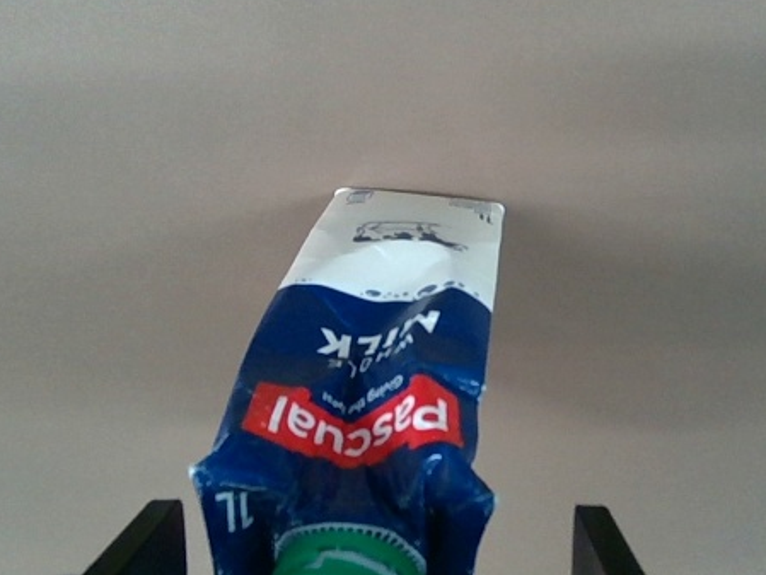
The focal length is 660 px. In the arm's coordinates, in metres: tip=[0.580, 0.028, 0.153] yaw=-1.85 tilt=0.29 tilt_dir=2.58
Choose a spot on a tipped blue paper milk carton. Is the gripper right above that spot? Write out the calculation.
Tipped blue paper milk carton: at (362, 434)
Going straight down, the gripper lands at: (385, 521)
Error right in the picture ≈ -0.004 m
Error up in the picture ≈ 0.028 m
Picture right, in the arm's axes = (cos(yaw), sin(yaw)) = (cos(-1.85), sin(-1.85)) = (-0.276, -0.961)
Picture up, in the arm's axes = (-sin(yaw), cos(yaw)) = (0.961, -0.276)
Move = error right · picture right + error up · picture up = -0.004 · (-0.276, -0.961) + 0.028 · (0.961, -0.276) = (0.028, -0.004) m
Goal = tip + move = (0.580, 0.028) + (0.028, -0.004) = (0.608, 0.024) m
Length of the move = √(0.028² + (-0.004)²) = 0.028 m
Lined up (within 0.02 m)? 0.028 ≥ 0.02, so no
